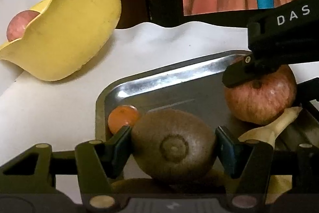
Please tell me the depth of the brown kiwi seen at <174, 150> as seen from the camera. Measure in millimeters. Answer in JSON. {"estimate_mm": 120}
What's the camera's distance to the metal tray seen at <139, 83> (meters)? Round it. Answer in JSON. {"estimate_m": 0.28}
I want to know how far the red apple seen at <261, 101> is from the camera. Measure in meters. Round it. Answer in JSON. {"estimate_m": 0.18}
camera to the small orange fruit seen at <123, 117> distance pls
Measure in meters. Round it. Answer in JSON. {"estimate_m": 0.22}
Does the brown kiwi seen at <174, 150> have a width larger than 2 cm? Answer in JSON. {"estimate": true}
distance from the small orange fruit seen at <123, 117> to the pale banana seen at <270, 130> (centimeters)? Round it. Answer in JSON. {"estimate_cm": 13}
